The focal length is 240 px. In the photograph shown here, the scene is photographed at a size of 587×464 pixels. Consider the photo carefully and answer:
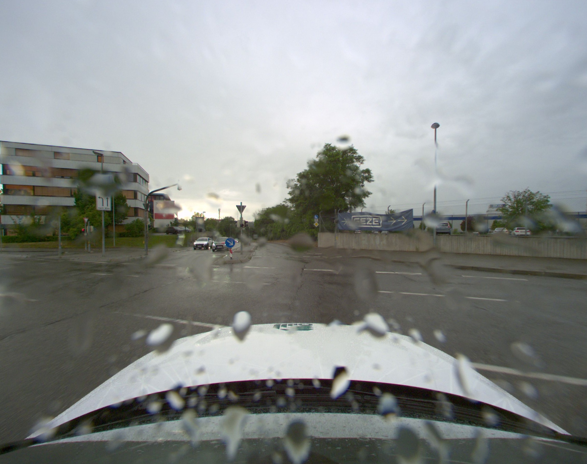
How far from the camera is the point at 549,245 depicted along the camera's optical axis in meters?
11.6

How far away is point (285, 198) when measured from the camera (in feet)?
146

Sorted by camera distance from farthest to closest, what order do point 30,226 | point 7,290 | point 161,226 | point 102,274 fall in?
point 161,226 > point 30,226 > point 102,274 > point 7,290

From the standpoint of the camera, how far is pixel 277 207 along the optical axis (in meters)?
79.5

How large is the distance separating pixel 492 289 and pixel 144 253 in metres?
24.4

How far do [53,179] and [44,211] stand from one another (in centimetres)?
556

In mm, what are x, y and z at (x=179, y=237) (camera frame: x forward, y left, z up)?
(44554, 21138, -918)

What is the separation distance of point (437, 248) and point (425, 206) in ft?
9.24

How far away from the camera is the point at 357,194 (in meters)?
25.7

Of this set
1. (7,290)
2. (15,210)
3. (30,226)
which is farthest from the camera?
(15,210)

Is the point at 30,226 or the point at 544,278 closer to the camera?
the point at 544,278

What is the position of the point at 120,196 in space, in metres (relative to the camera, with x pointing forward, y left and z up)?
(37.95, 27.48, 5.52)

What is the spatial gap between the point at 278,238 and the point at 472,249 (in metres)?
51.4

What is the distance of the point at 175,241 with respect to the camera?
4245 cm

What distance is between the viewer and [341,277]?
326 inches

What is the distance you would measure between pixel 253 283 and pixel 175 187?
1683 centimetres

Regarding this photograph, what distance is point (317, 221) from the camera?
24.9m

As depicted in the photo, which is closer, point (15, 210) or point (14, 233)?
point (14, 233)

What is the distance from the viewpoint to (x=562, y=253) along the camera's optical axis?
11305 millimetres

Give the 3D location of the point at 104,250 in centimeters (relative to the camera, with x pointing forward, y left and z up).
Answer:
(3183, 2511, -239)

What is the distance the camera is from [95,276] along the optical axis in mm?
9810

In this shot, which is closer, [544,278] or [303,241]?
[544,278]

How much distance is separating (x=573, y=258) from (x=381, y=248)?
960cm
